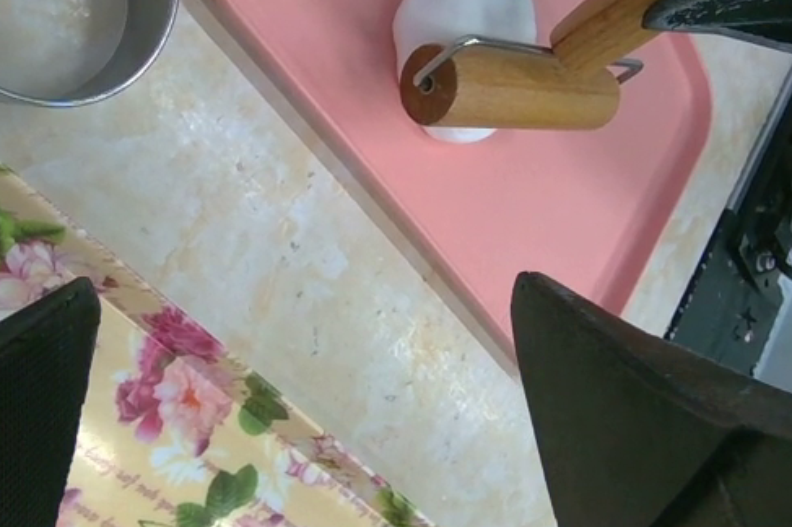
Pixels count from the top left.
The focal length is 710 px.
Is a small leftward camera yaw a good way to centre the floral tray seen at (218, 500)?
yes

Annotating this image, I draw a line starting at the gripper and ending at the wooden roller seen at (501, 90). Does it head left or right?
right

